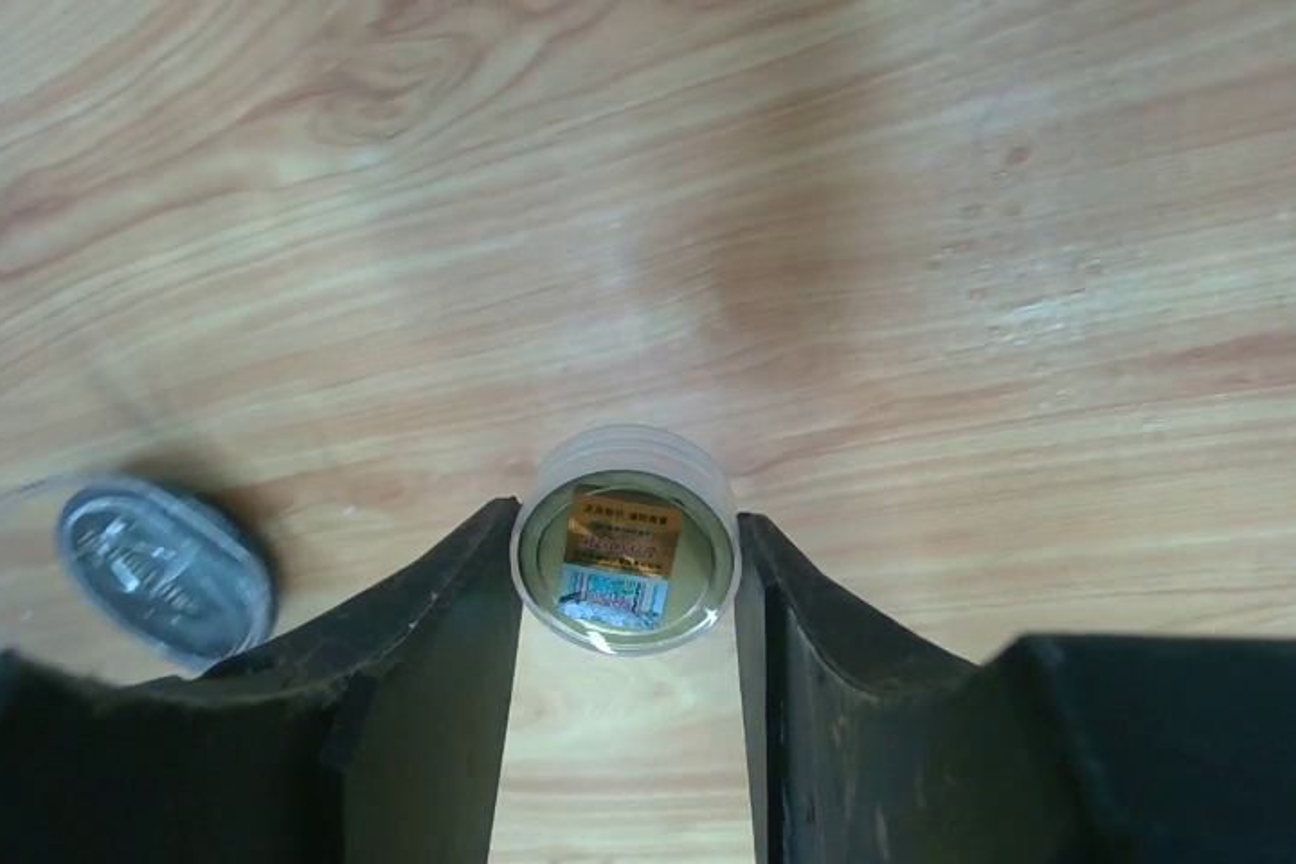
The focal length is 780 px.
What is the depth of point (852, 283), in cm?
17.2
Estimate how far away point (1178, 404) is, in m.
0.171
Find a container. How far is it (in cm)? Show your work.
Location: (621, 548)
Opposite edges: (626, 425), (626, 654)
Apparent span = 654 - 425 = 229 px
True span ~ 3.9 cm
Distance = focal length * true span / apparent span = 780 * 3.9 / 229 = 13.3 cm
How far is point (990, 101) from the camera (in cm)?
14.8
